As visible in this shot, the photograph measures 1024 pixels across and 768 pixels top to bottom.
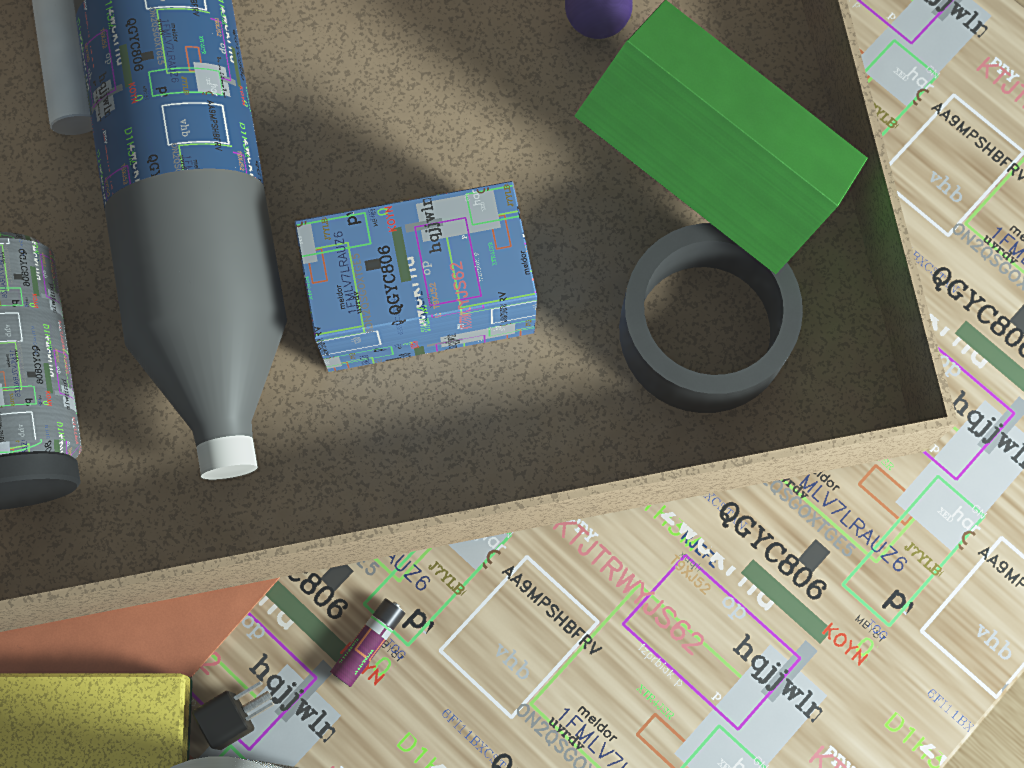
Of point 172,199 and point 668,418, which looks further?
point 668,418

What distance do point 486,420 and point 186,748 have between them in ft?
0.793

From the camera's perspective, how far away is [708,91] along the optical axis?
89.6cm

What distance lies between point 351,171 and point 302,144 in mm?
34

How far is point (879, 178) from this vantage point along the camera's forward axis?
0.940 meters

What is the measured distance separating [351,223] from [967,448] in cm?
36.9

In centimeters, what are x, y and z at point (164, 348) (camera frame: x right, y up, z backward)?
(-18.2, 1.9, -90.2)

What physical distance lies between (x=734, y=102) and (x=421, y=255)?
7.21 inches

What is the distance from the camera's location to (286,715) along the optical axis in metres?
0.937

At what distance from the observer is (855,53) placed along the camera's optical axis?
946 mm

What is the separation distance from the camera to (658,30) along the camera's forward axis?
90.7 centimetres

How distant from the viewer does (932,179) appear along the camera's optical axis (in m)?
1.012

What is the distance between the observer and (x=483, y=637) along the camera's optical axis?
948mm

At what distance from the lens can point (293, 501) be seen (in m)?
0.959

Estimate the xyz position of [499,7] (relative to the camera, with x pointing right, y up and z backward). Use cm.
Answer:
(-0.7, 22.5, -103.0)

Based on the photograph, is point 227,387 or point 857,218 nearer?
point 227,387

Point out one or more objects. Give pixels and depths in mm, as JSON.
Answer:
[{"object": "box", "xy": [417, 276], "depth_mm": 912}, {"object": "charger", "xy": [229, 717], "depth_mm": 906}]
